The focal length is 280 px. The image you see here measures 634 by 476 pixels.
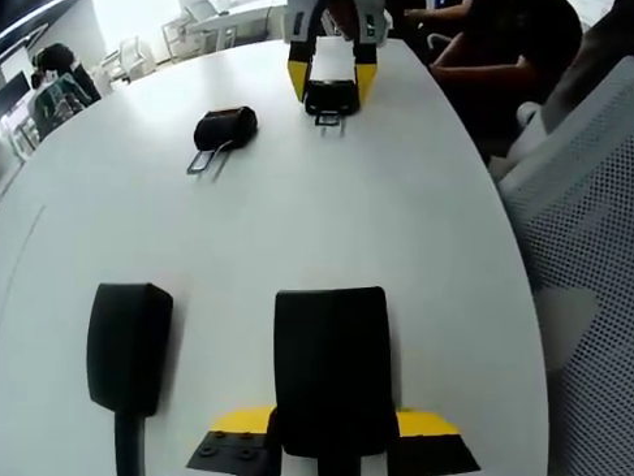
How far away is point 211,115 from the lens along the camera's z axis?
223 millimetres

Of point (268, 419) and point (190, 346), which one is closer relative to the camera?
point (268, 419)

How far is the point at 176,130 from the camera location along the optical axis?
259mm

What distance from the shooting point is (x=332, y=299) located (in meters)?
0.11

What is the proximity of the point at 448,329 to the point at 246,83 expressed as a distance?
0.35 metres

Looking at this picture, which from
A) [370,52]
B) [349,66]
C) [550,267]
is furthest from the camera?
[349,66]

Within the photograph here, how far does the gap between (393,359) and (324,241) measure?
0.254 feet

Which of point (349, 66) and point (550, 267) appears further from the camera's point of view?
point (349, 66)

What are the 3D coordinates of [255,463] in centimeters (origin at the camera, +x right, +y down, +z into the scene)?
(-1.8, 6.0, 5.5)

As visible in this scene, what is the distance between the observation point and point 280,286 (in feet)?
0.48

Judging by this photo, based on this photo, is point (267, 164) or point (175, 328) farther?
point (267, 164)

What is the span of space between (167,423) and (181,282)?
84 millimetres

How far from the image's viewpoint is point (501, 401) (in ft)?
0.33

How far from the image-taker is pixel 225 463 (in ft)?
0.18

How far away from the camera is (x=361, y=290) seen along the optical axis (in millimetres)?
107

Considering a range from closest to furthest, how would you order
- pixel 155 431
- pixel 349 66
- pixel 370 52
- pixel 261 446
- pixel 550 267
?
pixel 261 446
pixel 155 431
pixel 550 267
pixel 370 52
pixel 349 66

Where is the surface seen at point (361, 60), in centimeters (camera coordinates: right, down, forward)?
(3.9, -17.3, 22.4)

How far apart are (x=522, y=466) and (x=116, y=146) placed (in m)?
0.48

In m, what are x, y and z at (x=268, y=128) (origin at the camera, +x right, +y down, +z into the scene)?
(-0.044, -0.101, 0.237)

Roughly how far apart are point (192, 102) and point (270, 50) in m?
0.21

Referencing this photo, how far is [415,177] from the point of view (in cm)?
18.9

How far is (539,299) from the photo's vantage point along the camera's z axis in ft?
0.48

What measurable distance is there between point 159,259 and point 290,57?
21.9cm
